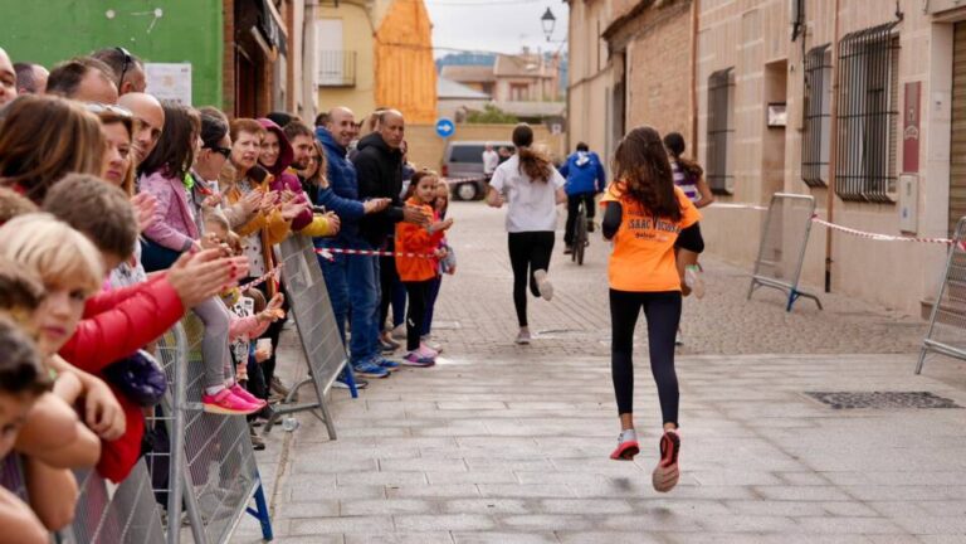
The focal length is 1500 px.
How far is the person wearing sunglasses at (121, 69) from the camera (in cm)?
707.4
